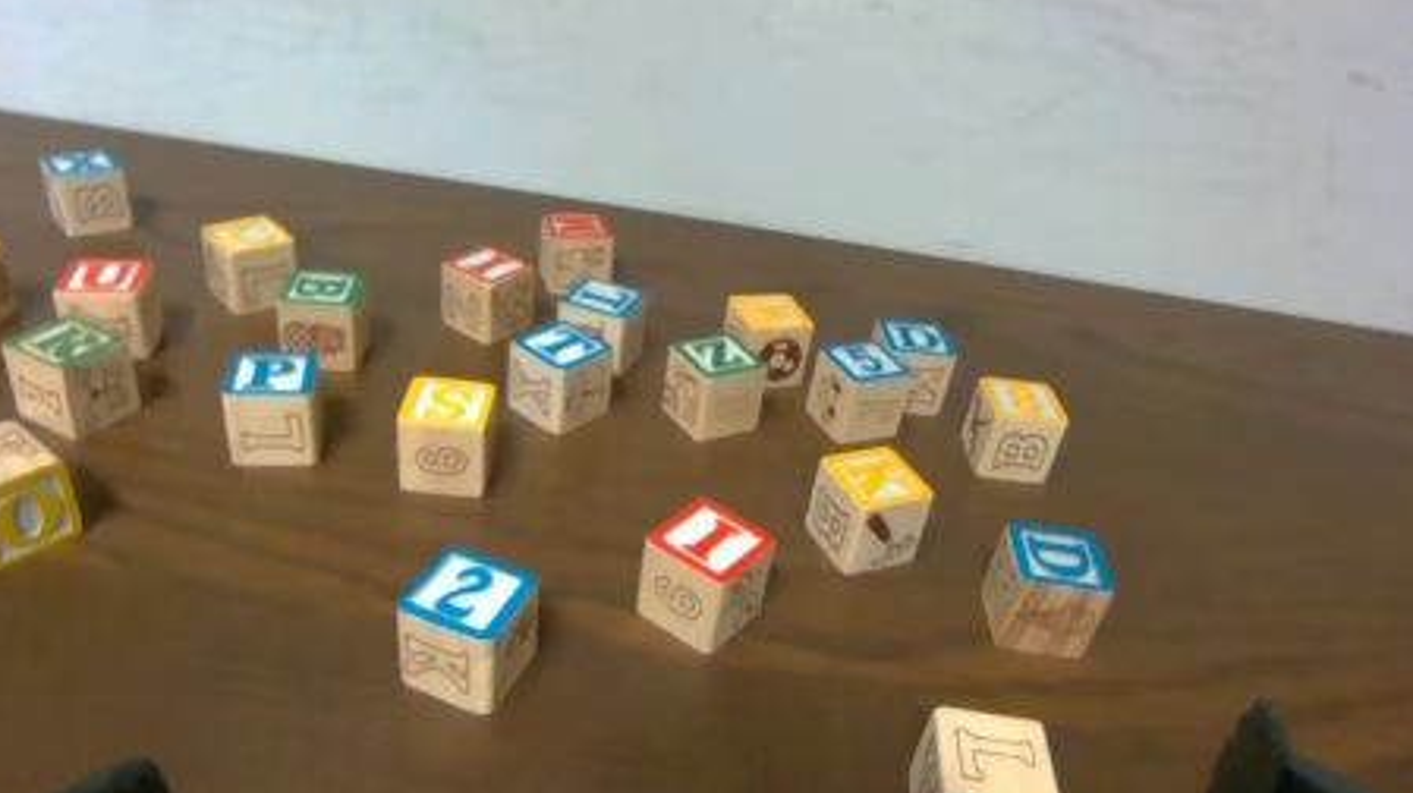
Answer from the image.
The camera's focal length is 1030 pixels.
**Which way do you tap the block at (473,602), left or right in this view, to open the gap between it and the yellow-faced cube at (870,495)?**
left

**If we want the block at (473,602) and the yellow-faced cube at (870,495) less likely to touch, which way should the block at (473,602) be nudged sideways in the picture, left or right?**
left

